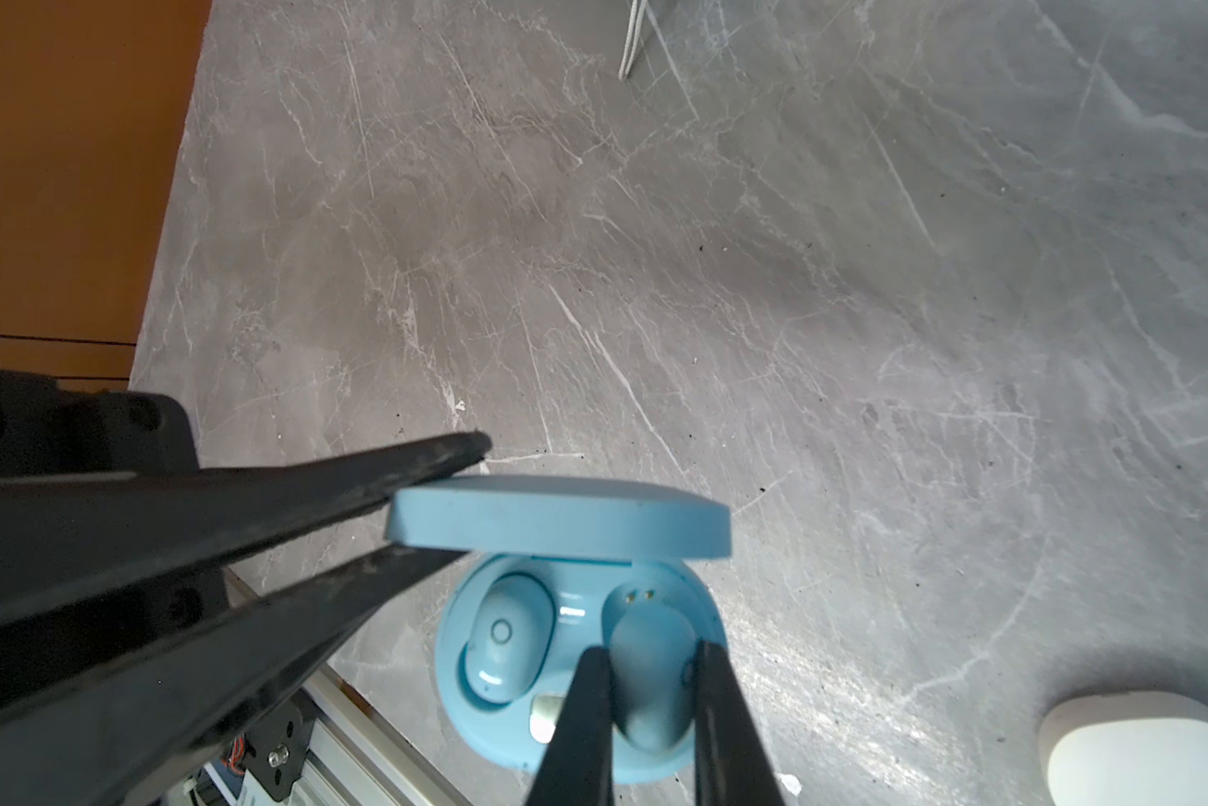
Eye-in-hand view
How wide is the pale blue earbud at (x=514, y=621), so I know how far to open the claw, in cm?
Around 1.4 cm
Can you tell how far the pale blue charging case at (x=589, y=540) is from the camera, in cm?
Around 7.9 cm
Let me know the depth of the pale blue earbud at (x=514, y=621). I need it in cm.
Around 10.1 cm
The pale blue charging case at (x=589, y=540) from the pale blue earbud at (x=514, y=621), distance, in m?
Around 0.035 m
